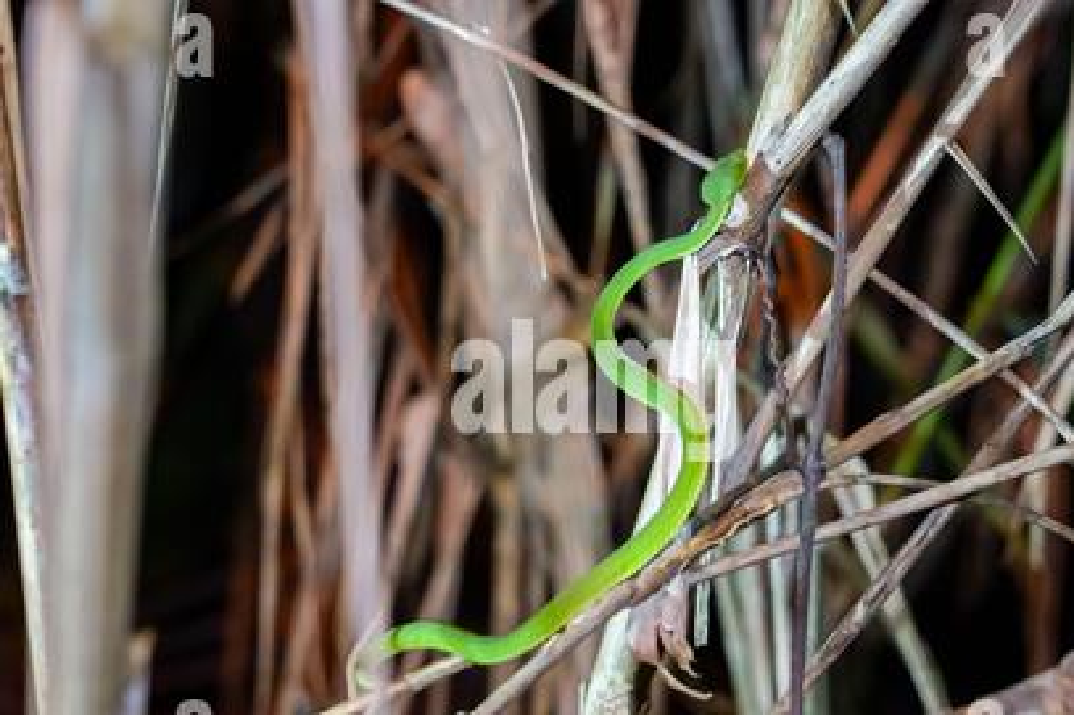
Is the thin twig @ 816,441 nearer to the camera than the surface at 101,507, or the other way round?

surface at 101,507

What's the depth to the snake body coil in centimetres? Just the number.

118.4

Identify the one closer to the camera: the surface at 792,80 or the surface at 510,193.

surface at 792,80

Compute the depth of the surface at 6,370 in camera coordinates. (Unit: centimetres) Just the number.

109.8

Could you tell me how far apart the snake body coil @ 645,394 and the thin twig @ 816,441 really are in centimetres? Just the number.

16.8

